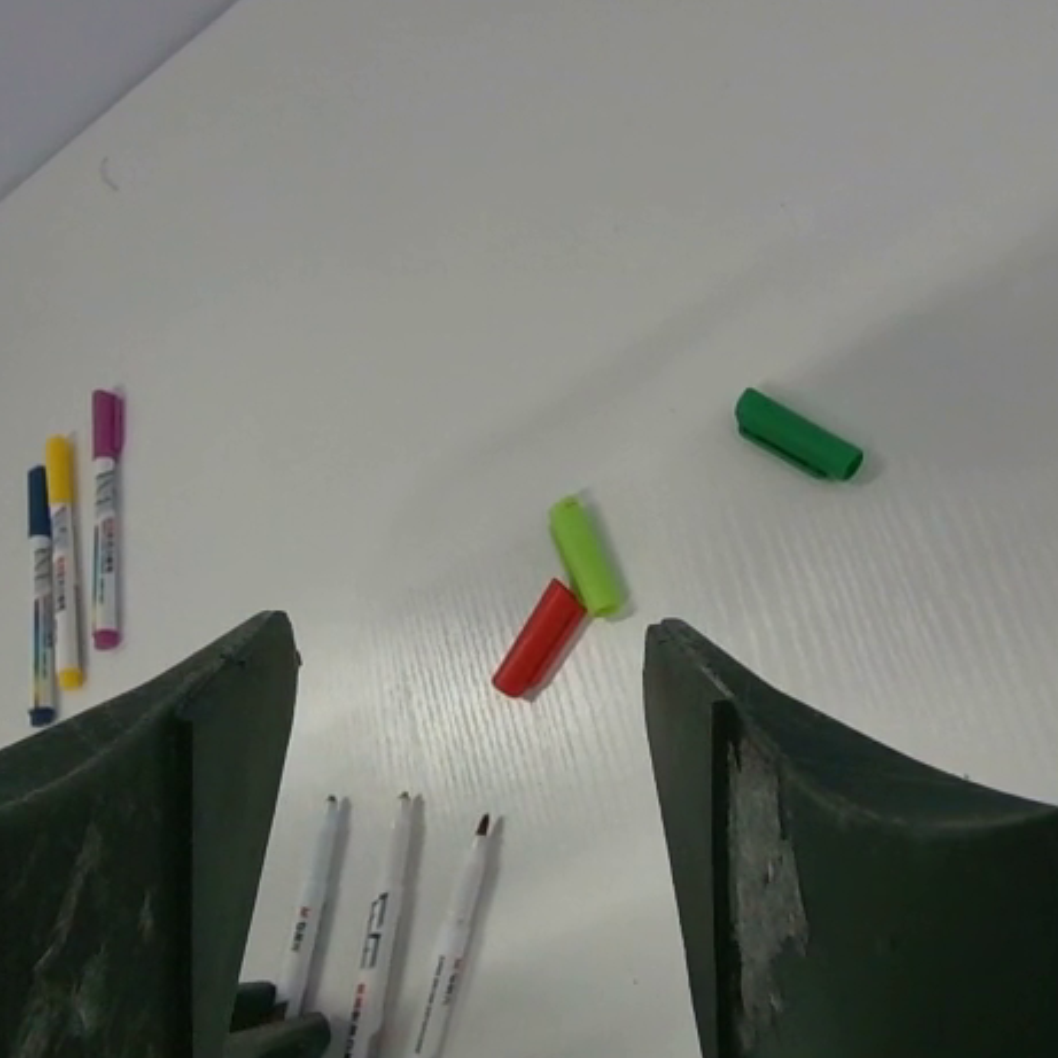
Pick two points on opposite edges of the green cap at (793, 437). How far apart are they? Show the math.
Real span ≈ 4.1 cm
Opposite edges: (738, 406), (856, 473)
Span in the image = sqrt((856 - 738)^2 + (473 - 406)^2) = 136 px
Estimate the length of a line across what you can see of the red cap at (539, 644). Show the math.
Real span ≈ 3.9 cm
Opposite edges: (510, 694), (570, 593)
Span in the image = sqrt((570 - 510)^2 + (694 - 593)^2) = 117 px
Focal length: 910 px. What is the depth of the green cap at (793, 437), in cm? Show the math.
Distance from the camera = focal length * real span / span in the image = 910 * 4.1 / 136 = 27.4 cm
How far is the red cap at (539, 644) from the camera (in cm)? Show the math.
Distance from the camera = focal length * real span / span in the image = 910 * 3.9 / 117 = 30.3 cm
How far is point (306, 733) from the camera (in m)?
0.35
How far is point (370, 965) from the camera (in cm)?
29.9
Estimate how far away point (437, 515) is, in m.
0.35
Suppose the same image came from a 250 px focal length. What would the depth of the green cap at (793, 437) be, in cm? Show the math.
Distance from the camera = focal length * real span / span in the image = 250 * 4.1 / 136 = 7.5 cm
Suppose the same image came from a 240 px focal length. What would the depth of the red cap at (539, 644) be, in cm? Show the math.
Distance from the camera = focal length * real span / span in the image = 240 * 3.9 / 117 = 8.0 cm
